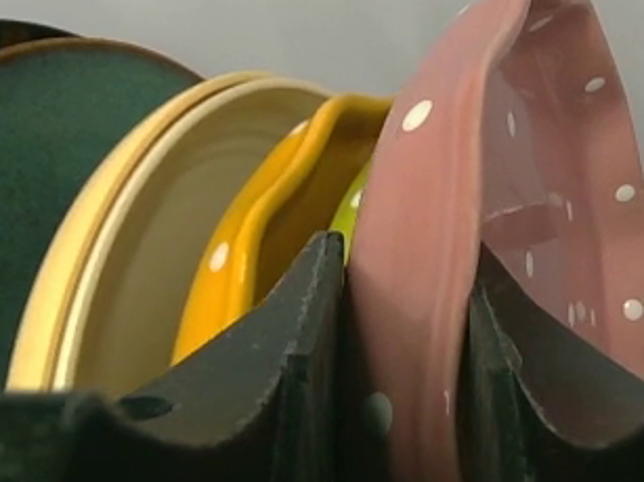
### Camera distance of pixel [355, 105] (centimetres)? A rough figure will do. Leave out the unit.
22

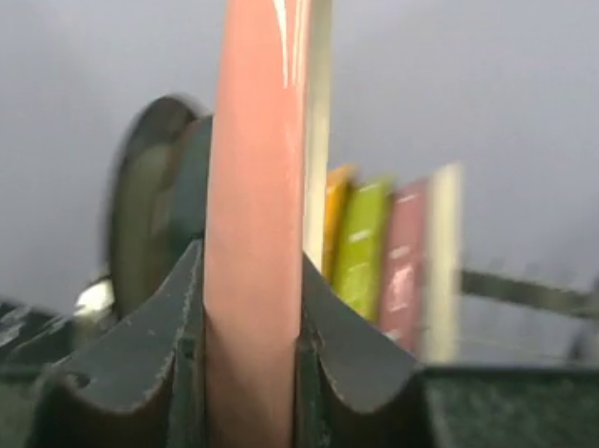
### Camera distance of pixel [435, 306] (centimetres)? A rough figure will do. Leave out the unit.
39

